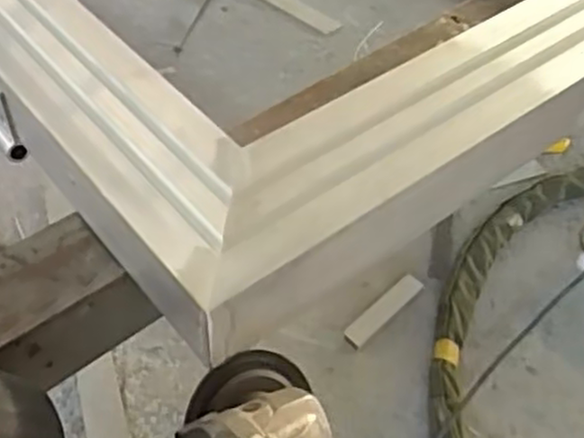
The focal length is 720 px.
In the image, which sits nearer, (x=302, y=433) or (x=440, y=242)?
(x=302, y=433)

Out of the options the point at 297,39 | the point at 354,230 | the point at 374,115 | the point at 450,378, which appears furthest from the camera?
the point at 297,39

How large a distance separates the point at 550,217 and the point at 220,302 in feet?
2.86

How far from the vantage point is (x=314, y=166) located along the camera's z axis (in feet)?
1.66

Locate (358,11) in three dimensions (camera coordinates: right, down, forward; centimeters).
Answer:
(14.1, -44.2, 154.0)

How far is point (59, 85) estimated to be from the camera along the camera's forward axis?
55.2 cm

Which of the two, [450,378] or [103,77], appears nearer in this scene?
[103,77]

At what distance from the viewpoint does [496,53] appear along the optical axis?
602 mm

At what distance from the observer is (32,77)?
1.831 ft

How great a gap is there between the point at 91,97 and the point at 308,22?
1042 millimetres

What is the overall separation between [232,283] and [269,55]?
1.09 m

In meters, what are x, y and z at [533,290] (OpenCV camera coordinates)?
(0.359, 0.106, 1.085)

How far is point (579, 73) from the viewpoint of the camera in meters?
0.58

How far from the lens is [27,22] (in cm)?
60.7

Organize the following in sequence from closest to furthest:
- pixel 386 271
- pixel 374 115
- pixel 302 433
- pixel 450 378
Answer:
pixel 302 433, pixel 374 115, pixel 450 378, pixel 386 271

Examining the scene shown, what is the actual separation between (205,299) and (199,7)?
4.224 feet

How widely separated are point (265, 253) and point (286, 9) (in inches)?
47.68

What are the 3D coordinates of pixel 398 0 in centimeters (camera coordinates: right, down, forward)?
(22.3, -45.7, 151.6)

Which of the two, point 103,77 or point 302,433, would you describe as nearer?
point 302,433

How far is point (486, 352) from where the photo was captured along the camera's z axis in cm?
101.4

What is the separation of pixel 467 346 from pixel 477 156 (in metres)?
0.54

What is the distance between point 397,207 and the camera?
0.50 meters

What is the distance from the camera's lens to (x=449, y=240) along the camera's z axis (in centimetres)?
112.2
